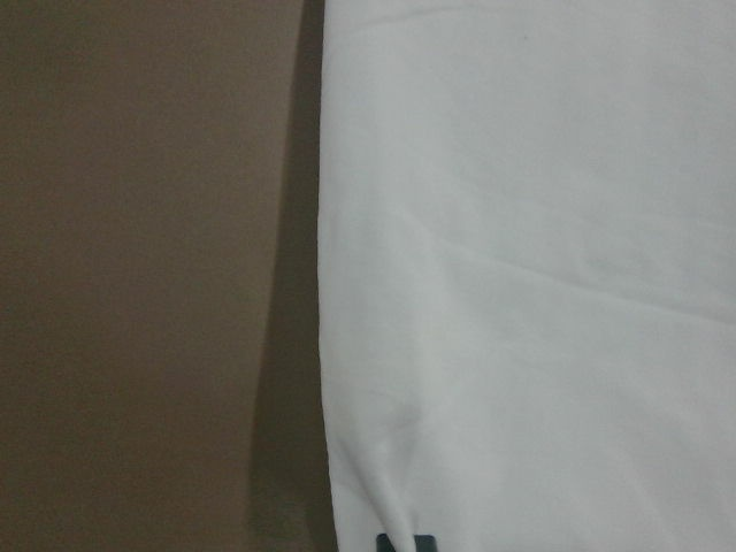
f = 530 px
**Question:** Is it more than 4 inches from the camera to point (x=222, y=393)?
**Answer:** Yes

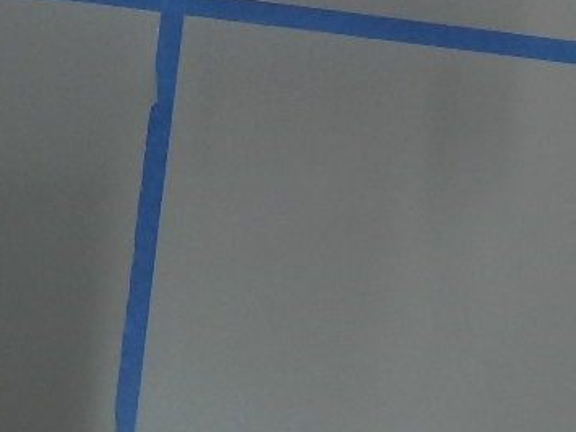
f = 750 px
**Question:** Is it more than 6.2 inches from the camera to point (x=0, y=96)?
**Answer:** Yes

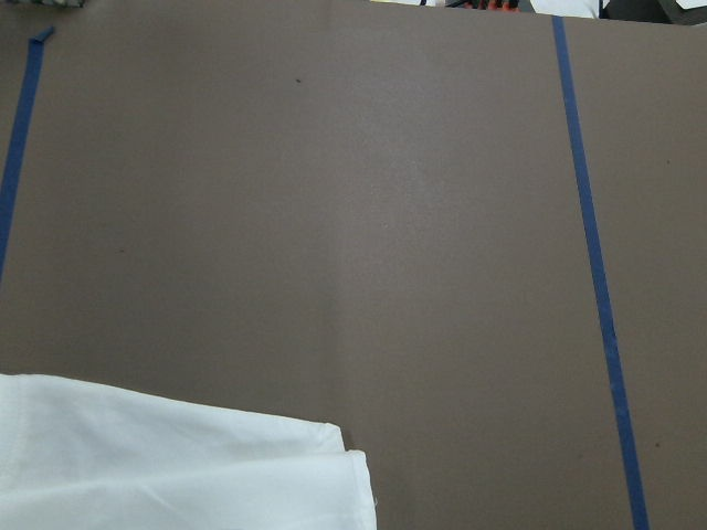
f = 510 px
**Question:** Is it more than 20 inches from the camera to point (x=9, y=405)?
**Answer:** No

